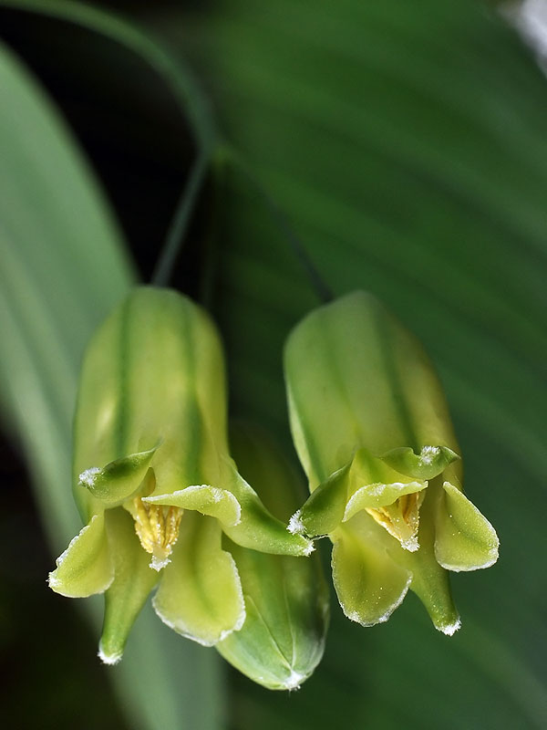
What is the maximum extent of the striped flower tube near (161, 476)? Roughly is fine. Tell me briefly. -> 2 centimeters, roughly.
Give me the depth of the pale yellow anther near (157, 529). Roughly is fine. Tell me briefly. -> I'd say 8 centimeters.
Let's figure out how wide the striped flower tube near (161, 476) is. Roughly is fine. Tell me briefly. -> About 1 centimeter.
Camera-to-flower petal near (124, 584) range? Roughly is fine. Tell me briefly. -> Close to 8 centimeters.
